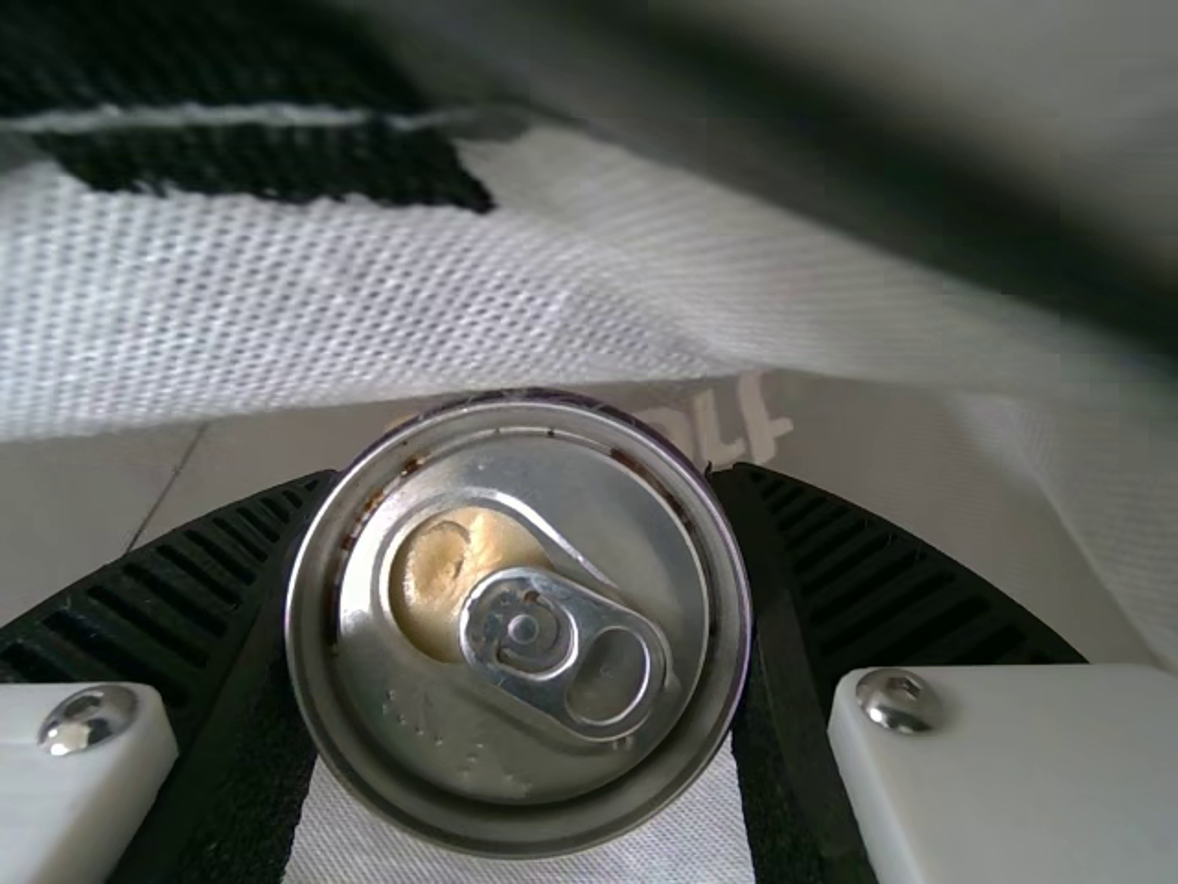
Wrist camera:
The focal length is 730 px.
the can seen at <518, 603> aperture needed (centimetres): 5.4
